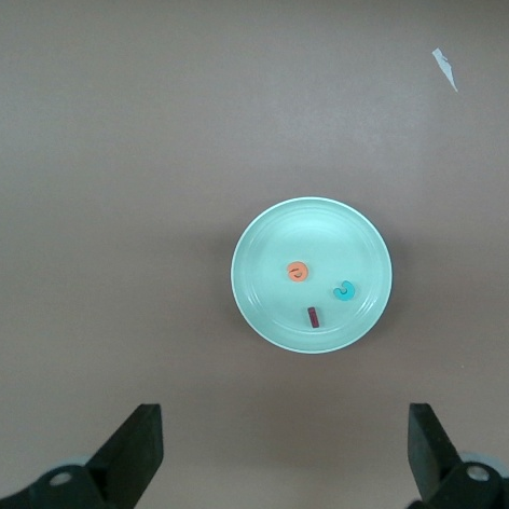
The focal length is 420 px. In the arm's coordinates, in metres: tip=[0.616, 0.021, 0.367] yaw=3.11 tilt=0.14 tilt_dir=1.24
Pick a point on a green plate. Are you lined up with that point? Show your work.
Green plate: at (320, 233)
Where the gripper would land: (316, 239)
Error right in the picture ≈ 0.006 m
Error up in the picture ≈ 0.008 m
Picture right, in the arm's axes = (cos(yaw), sin(yaw)) = (cos(3.11), sin(3.11)) = (-1.000, 0.032)
Picture up, in the arm's axes = (-sin(yaw), cos(yaw)) = (-0.032, -1.000)
Move = error right × picture right + error up × picture up = 0.006 × (-1.000, 0.032) + 0.008 × (-0.032, -1.000) = (-0.006, -0.008) m
Goal = tip + move = (0.616, 0.021) + (-0.006, -0.008) = (0.610, 0.013) m
Distance to move = √((-0.006)² + (-0.008)²) = 0.010 m
Lined up (within 0.02 m)? 0.010 < 0.02, so yes
